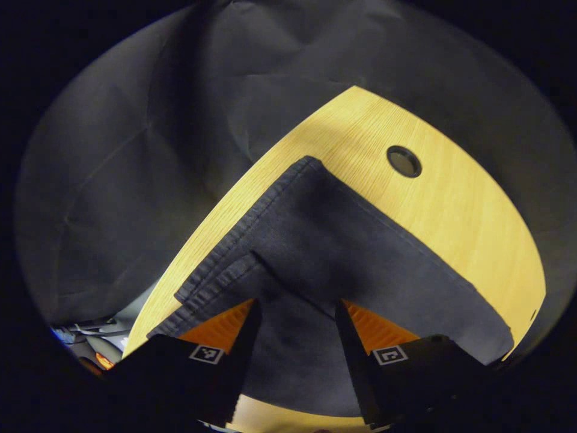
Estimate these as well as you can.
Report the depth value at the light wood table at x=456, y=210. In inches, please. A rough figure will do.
8 inches
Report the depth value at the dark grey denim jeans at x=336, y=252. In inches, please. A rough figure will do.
7 inches
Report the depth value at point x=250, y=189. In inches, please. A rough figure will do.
8 inches
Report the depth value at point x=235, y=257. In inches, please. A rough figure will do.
7 inches
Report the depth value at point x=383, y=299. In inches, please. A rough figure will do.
6 inches
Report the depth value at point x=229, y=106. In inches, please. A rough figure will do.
17 inches
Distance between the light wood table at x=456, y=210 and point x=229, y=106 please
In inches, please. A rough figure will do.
23 inches
